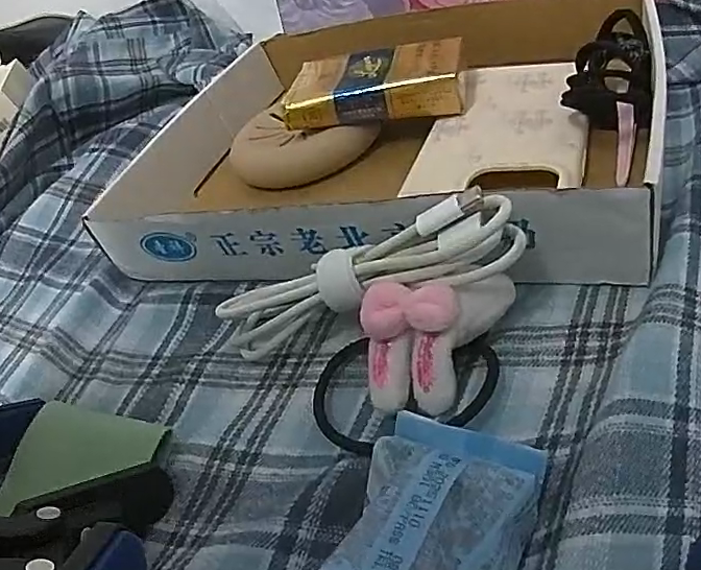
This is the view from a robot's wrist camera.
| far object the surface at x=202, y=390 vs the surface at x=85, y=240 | The surface at x=85, y=240 |
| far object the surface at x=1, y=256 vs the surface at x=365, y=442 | The surface at x=1, y=256 |
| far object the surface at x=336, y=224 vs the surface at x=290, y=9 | The surface at x=290, y=9 |
